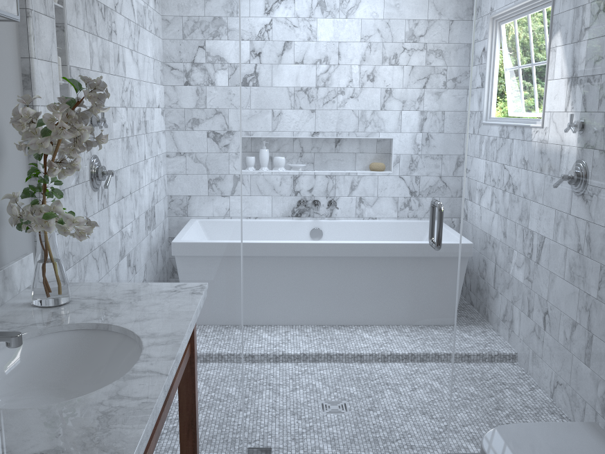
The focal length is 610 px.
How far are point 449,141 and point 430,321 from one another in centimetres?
208

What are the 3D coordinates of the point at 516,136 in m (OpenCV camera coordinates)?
(2.00, -0.84, 5.76)

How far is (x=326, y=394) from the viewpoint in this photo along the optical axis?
4.48 m

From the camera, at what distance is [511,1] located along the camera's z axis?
6328 mm

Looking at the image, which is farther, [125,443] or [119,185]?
[119,185]

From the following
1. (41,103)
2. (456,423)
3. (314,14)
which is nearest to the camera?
(456,423)

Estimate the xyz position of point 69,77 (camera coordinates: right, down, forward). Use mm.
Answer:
(-1981, -1267, 5229)

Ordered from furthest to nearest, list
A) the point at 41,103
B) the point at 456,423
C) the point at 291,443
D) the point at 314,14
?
the point at 314,14, the point at 41,103, the point at 456,423, the point at 291,443

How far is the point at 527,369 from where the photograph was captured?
5105 mm

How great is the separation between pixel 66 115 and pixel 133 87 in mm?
4447

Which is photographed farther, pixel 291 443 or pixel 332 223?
pixel 332 223

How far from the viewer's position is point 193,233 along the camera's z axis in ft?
19.6

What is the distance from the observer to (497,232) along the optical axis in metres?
5.68

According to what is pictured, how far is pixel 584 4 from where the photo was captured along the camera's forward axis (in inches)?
222

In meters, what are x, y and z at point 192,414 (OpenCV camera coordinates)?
(-0.39, 0.66, 2.16)

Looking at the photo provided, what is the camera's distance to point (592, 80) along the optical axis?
17.5ft

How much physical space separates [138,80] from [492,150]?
11.7 feet

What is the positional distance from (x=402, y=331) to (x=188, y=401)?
3358 mm

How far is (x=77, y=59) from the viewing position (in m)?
5.35

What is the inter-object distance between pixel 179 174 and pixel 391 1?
119 inches

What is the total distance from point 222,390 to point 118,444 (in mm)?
3597

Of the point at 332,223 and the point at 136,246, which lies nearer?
the point at 136,246

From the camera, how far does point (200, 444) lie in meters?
4.24
